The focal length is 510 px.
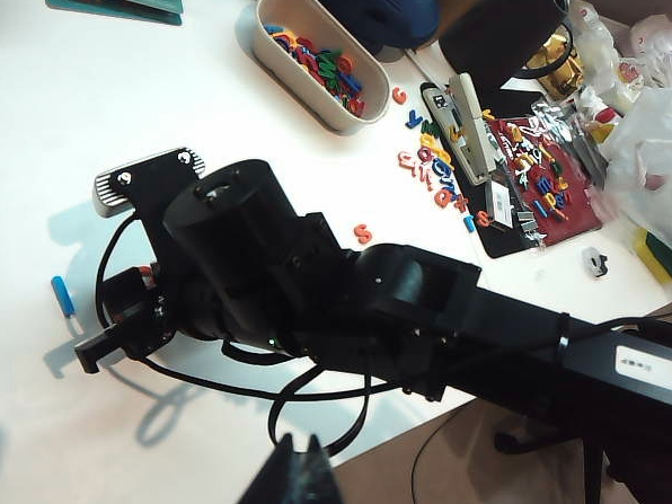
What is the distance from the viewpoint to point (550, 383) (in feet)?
0.74

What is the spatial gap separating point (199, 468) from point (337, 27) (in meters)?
0.51

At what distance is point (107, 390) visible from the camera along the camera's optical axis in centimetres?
39.7

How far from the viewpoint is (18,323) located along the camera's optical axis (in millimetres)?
381

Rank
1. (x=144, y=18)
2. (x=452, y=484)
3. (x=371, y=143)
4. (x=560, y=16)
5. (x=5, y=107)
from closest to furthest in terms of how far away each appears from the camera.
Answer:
1. (x=5, y=107)
2. (x=144, y=18)
3. (x=371, y=143)
4. (x=560, y=16)
5. (x=452, y=484)

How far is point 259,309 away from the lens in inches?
10.58

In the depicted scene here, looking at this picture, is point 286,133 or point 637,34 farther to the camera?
point 637,34

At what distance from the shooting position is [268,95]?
59.3cm

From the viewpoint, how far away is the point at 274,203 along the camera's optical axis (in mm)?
256

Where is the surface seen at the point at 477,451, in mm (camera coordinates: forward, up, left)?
(1655, -645, -458)

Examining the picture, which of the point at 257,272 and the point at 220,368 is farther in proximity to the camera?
the point at 220,368

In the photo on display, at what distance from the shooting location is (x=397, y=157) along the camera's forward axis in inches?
26.92

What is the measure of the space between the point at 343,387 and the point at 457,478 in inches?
49.33

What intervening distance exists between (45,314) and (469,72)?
2.364 feet

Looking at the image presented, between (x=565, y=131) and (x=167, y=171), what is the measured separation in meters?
0.86

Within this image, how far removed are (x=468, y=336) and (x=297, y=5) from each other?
1.720 ft

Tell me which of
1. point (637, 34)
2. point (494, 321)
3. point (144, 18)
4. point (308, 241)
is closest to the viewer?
point (494, 321)

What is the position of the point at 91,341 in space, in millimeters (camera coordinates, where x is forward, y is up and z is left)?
(317, -54, 148)

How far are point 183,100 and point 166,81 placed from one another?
24mm

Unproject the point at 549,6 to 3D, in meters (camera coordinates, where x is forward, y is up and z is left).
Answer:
(0.751, 0.364, -0.316)

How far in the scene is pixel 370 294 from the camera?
248mm

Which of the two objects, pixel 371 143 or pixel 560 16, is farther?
pixel 560 16

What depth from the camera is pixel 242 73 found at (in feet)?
1.91
